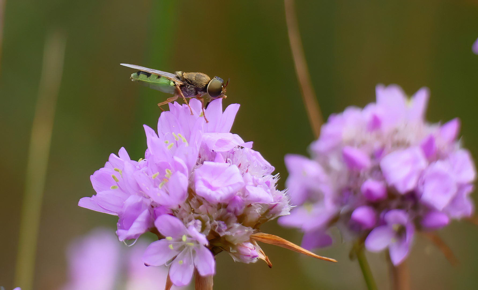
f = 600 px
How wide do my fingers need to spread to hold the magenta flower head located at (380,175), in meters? 0.017 m
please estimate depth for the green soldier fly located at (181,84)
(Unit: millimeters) 44 mm
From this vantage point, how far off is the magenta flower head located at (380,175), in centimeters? 5.1 cm
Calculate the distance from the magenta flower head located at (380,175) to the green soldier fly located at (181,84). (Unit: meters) 0.019 m
